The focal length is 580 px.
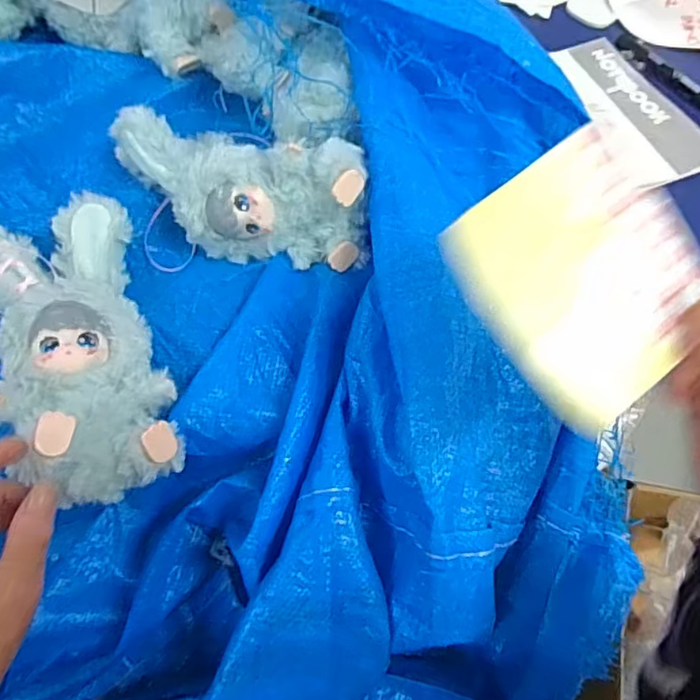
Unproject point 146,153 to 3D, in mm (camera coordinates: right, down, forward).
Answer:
(-163, -158, 465)

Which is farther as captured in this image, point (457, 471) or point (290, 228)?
point (290, 228)

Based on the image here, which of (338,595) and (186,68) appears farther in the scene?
(186,68)

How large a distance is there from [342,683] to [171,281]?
1.053 ft

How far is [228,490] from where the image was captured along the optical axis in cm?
41.9

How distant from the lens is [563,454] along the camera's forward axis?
432 mm

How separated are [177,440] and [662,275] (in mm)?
293

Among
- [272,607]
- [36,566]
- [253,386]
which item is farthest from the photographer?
[253,386]

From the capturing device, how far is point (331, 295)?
1.447ft

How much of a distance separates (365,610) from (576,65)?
0.589 m

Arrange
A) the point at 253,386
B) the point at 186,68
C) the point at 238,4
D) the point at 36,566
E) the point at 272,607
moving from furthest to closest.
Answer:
the point at 186,68 > the point at 238,4 > the point at 253,386 > the point at 272,607 > the point at 36,566

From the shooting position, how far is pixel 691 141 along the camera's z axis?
0.574 metres

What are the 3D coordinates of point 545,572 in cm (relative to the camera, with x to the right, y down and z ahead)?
(15.4, 17.6, 45.1)

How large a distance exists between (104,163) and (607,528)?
535 mm

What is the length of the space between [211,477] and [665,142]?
0.541 metres

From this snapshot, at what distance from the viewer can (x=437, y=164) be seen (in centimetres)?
43.8

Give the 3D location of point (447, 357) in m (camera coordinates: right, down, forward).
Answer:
(0.063, 0.005, 0.372)

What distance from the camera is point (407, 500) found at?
14.73 inches

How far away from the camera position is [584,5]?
2.235 feet

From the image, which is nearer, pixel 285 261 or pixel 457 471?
pixel 457 471

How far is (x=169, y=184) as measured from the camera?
0.455 meters

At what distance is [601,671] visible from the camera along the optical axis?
41.5cm

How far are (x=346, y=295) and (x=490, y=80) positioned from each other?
0.672 ft
